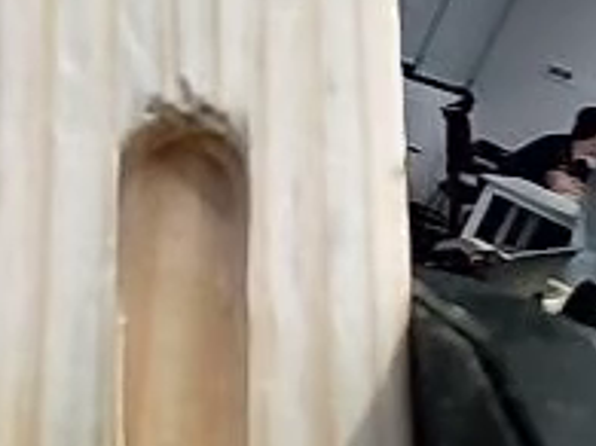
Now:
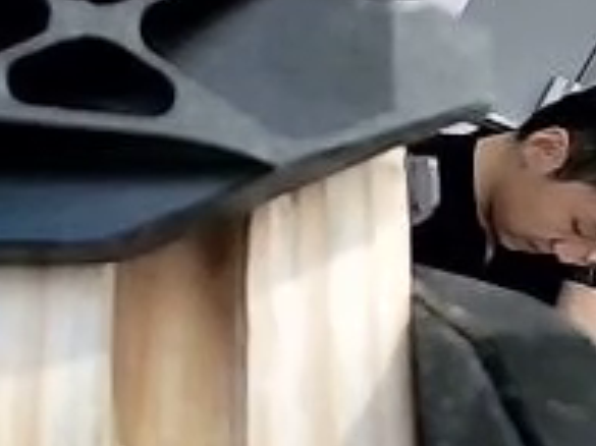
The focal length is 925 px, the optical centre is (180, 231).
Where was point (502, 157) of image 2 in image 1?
hidden
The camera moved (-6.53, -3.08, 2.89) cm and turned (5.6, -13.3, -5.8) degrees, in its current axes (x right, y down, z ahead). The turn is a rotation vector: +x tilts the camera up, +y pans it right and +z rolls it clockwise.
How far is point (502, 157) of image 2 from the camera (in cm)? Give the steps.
Same point in image 1: hidden, so can't triangulate
Estimated depth: about 115.2 cm
